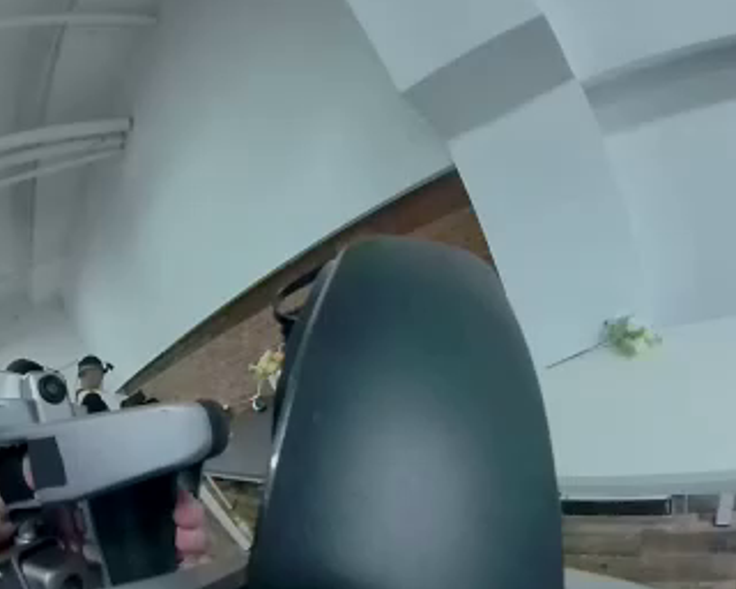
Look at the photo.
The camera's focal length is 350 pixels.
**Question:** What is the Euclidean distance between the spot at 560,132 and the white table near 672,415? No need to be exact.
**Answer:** Roughly 712 mm

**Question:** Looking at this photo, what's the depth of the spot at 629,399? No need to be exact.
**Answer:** Roughly 581 mm

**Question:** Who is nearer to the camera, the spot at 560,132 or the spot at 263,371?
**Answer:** The spot at 560,132

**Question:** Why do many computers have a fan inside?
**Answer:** It moves air over hot parts such as the processor to keep them from overheating.

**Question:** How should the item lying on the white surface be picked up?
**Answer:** Gently, by its thin stem

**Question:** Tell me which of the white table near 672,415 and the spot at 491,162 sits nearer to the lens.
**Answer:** The white table near 672,415

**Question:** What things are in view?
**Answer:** A flower stem on a white table, a large dark rounded object, a grey device with a hand by it, a brick-like wall section and a wooden floor.

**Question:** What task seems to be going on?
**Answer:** Possibly picking up or arranging flowers

